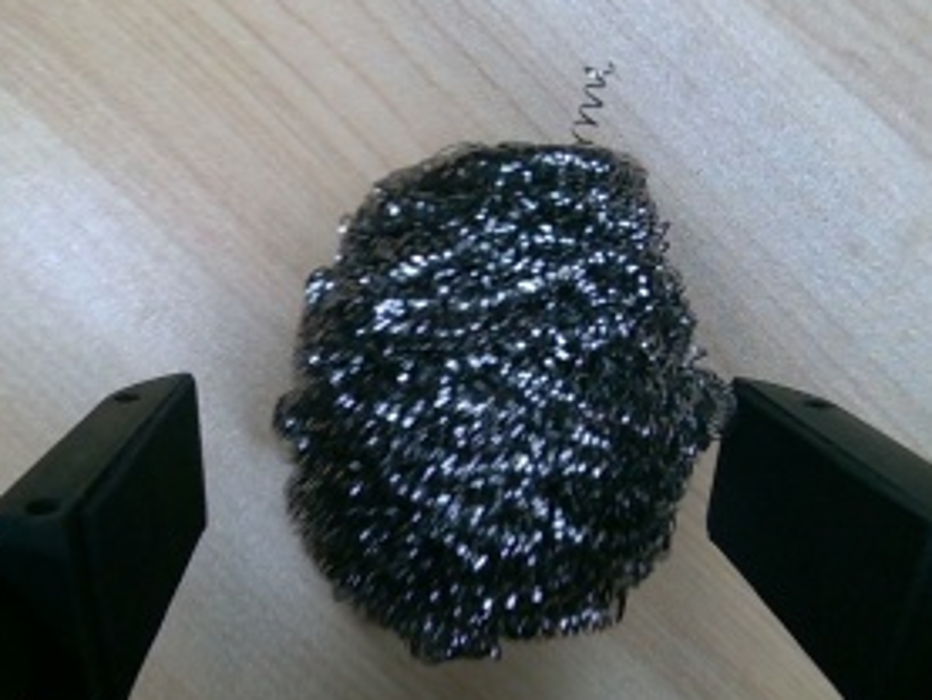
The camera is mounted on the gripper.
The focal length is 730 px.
gripper aperture needed for the steel wool scouring ball? Answer in cm. Answer: 5.2 cm
